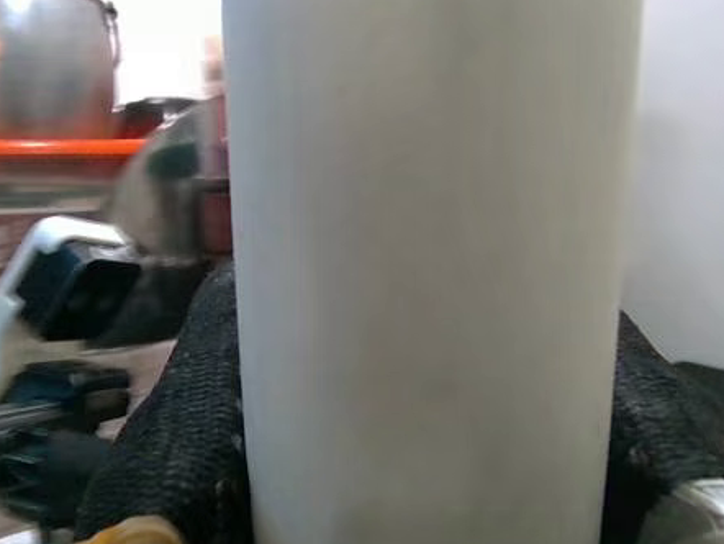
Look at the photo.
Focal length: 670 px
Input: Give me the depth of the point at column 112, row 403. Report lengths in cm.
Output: about 27.7 cm
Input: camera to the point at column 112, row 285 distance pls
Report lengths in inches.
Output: about 10.6 in
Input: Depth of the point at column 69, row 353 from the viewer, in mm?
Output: about 272 mm
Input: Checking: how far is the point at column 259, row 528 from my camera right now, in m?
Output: about 0.061 m
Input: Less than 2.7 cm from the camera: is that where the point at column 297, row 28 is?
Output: no
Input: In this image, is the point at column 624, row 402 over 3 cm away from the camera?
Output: yes
